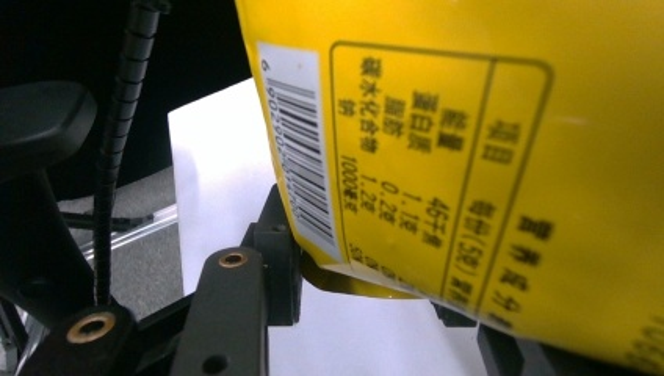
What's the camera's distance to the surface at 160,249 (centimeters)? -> About 118.4 cm from the camera.
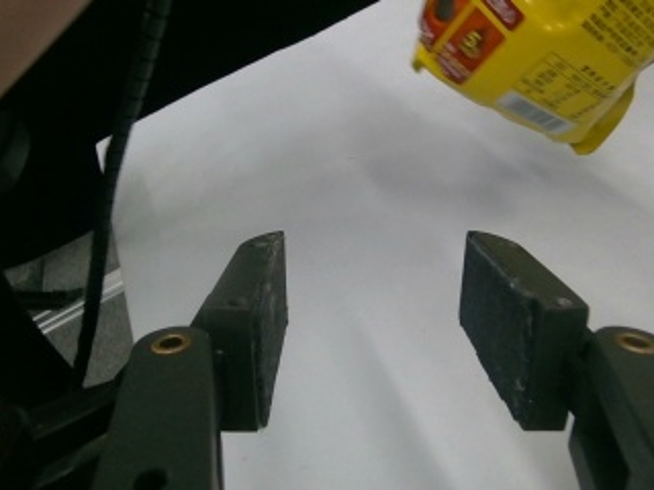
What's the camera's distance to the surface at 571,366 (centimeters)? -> About 7.1 cm from the camera.
